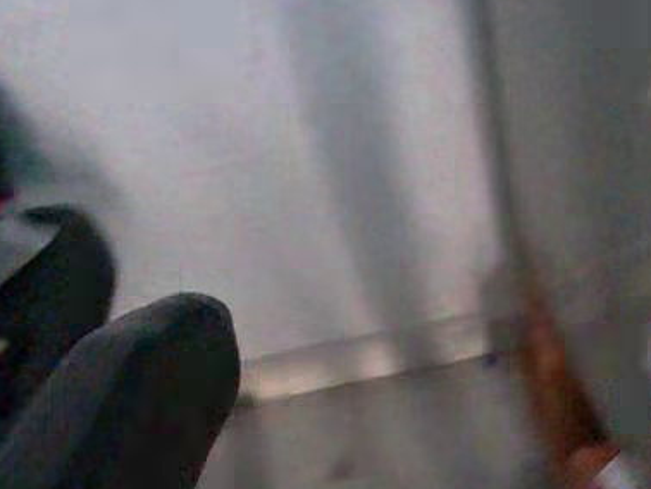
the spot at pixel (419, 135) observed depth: 0.866 metres
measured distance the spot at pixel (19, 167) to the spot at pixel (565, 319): 0.676 metres
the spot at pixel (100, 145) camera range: 0.883 metres
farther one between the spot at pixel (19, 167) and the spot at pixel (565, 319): the spot at pixel (19, 167)
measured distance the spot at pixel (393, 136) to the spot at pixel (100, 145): 0.350 metres
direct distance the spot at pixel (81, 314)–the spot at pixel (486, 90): 0.507 metres
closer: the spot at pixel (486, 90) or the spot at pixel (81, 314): the spot at pixel (81, 314)
